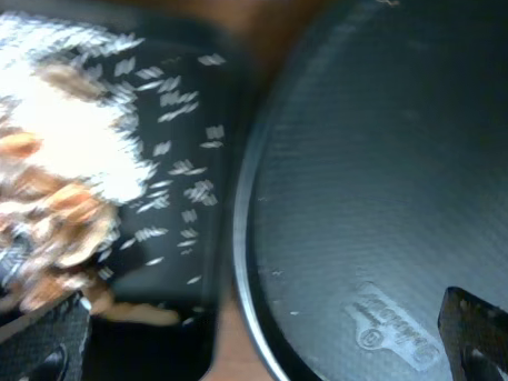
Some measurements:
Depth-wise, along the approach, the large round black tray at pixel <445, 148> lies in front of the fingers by 123 mm.
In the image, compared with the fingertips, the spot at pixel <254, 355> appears lower.
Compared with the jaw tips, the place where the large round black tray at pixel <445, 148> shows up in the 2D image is higher.
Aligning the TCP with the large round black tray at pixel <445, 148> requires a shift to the right.
